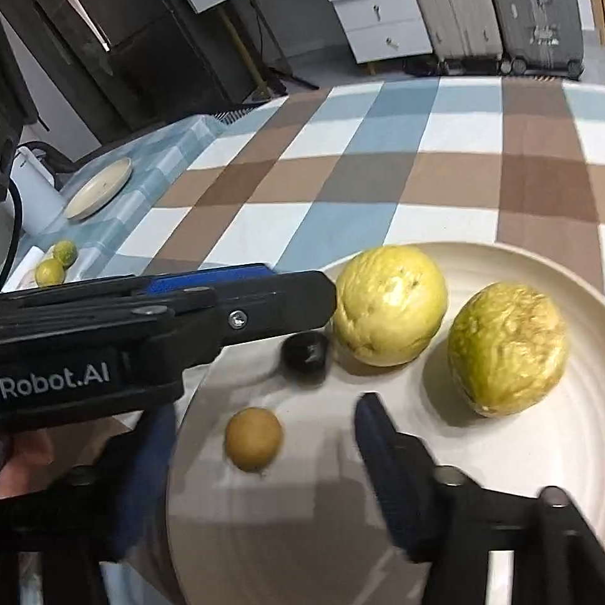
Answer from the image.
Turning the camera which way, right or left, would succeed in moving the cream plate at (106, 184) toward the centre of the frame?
Left.
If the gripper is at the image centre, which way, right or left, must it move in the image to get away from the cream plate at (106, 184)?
Right.
